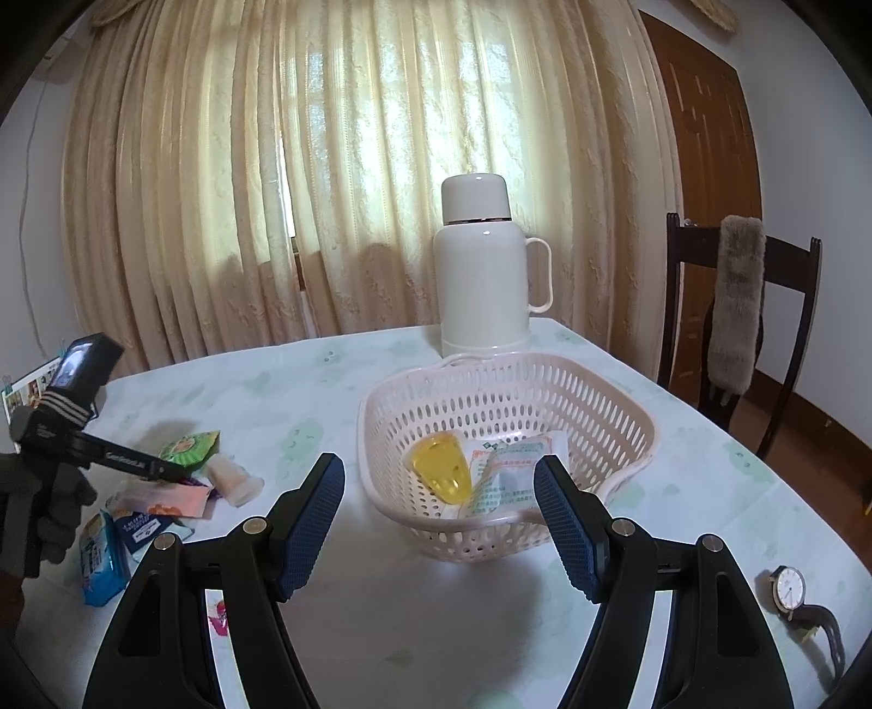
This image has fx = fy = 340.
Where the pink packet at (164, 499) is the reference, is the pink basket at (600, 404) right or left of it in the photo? right
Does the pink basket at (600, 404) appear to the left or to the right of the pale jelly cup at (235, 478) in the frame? right
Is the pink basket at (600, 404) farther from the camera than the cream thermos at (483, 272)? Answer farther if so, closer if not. closer
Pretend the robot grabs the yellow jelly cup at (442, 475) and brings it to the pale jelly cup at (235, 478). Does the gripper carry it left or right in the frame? left
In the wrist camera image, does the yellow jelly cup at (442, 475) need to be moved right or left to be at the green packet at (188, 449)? left
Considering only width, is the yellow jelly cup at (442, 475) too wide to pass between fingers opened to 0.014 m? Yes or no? yes
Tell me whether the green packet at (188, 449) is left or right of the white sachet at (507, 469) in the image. left
